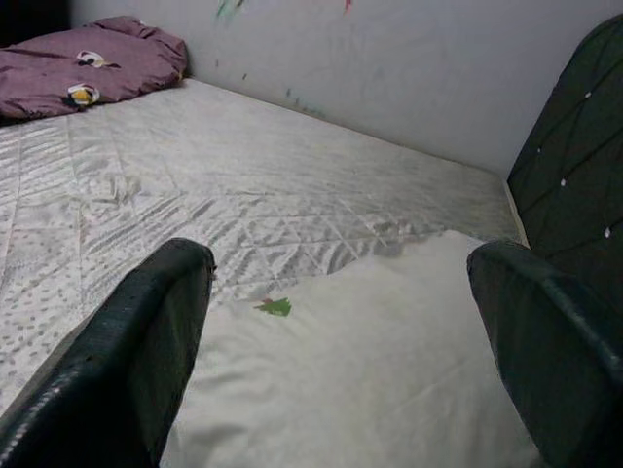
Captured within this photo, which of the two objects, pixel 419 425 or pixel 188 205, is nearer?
pixel 419 425

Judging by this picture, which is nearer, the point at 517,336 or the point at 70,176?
the point at 517,336

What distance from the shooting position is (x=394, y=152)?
4.404ft

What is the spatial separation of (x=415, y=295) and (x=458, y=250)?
0.19 m

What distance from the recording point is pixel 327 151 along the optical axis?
122.8cm

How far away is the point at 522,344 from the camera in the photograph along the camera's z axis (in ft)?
0.26

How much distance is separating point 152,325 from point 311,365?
0.32 m

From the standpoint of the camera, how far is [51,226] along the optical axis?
676 millimetres

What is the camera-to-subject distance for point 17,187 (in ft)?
2.46

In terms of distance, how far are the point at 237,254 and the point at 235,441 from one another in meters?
0.42

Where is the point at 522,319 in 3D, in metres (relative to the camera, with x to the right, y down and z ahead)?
(0.043, 0.018, 0.080)

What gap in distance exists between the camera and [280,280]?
68.7cm

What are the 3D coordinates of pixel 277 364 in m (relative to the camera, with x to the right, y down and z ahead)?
(-0.030, 0.125, 0.370)

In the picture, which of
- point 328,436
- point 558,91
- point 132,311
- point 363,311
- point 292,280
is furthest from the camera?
point 558,91

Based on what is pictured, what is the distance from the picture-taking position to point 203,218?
2.585 feet

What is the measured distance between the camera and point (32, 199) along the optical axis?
0.73m

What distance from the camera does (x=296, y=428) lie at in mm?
322

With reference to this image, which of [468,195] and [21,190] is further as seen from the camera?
[468,195]

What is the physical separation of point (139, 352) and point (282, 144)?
46.01 inches

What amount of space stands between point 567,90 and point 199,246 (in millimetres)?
1301

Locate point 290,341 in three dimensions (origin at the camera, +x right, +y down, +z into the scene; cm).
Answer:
(-2.0, 11.1, 39.2)

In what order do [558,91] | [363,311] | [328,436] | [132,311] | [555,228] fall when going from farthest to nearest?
[558,91]
[555,228]
[363,311]
[328,436]
[132,311]

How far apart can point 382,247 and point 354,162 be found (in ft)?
1.41
